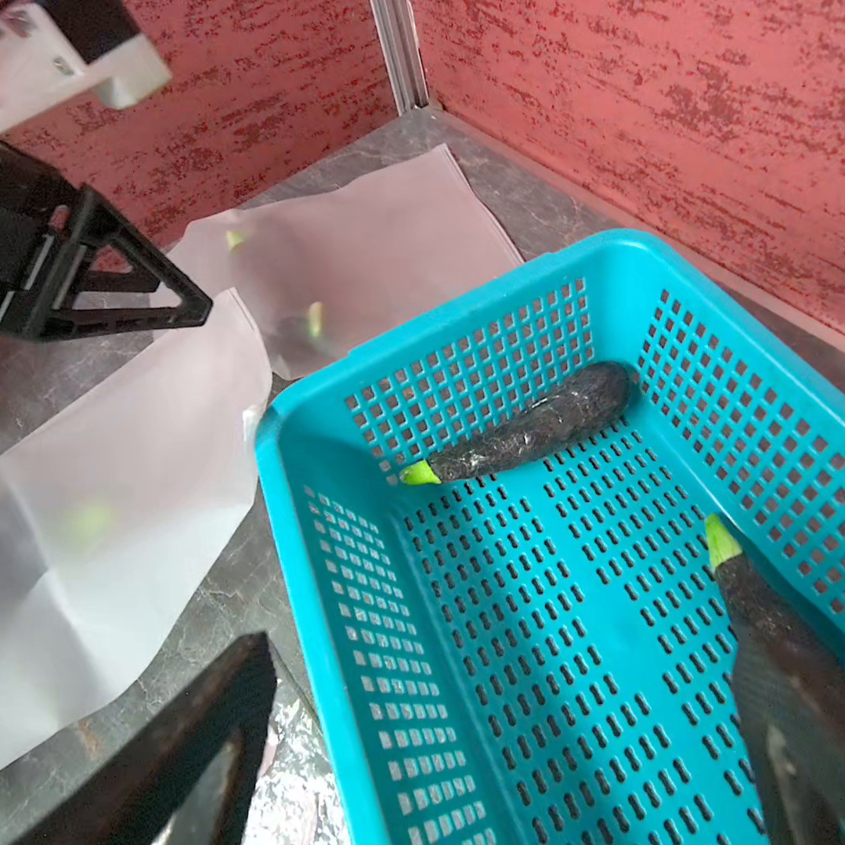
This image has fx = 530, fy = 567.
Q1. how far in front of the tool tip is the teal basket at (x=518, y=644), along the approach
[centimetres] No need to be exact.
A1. Approx. 14 centimetres.

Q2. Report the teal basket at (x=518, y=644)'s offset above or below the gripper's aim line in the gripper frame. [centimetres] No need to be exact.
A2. Down 18 centimetres.

